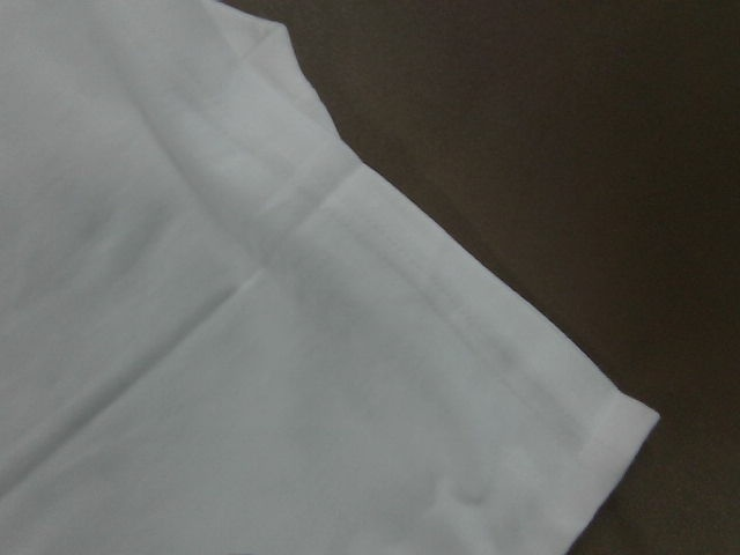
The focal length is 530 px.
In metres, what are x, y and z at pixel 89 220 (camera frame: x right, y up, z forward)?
(-0.087, 0.017, 0.166)

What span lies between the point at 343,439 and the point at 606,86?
5.64 inches

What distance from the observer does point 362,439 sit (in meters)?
0.166

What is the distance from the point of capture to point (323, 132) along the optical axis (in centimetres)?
16.9

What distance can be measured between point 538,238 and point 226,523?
13.3cm

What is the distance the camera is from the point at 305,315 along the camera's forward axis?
0.546 ft

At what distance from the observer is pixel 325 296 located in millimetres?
167

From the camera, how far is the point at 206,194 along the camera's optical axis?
0.166m

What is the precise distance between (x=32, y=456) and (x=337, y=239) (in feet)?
0.375

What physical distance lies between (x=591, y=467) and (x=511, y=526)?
0.103ft

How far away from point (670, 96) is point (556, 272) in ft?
0.231

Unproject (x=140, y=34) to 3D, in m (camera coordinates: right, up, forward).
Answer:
(-0.075, 0.078, 0.172)

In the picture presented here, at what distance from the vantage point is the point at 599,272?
0.570 ft

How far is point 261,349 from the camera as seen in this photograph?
0.166 metres

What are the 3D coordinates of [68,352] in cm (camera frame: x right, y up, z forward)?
(-9.3, -2.3, 16.4)

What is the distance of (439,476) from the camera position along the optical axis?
166 mm

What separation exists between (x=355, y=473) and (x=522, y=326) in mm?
69

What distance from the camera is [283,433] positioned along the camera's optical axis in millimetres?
165
